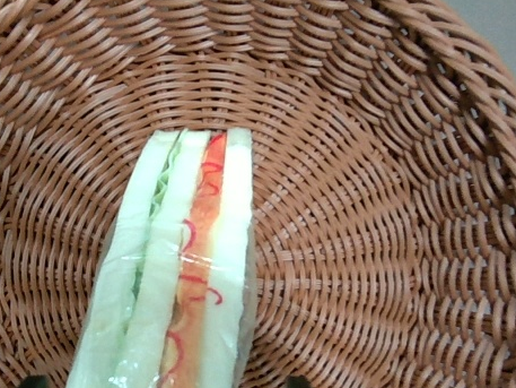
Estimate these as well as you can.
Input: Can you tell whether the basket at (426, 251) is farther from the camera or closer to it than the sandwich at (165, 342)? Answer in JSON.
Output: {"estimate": "farther"}
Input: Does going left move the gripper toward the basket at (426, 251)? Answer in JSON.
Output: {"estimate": false}
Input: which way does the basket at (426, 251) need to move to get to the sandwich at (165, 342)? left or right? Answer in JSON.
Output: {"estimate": "left"}
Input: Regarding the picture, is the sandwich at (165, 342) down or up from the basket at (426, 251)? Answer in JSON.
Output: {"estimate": "down"}
